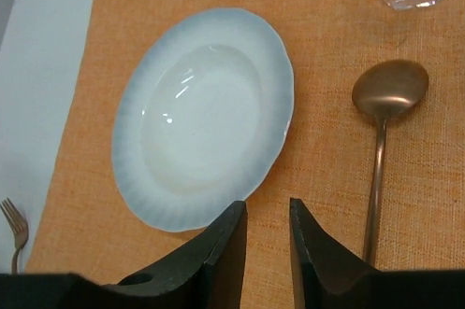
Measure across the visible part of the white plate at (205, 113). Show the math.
Actual span ≈ 17.9 cm
Edge pixels: (150, 225), (255, 15)
Apparent span = √((255 − 150)² + (225 − 15)²) = 235 px
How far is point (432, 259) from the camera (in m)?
0.209
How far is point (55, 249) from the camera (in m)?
0.376
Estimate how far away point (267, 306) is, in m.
0.255
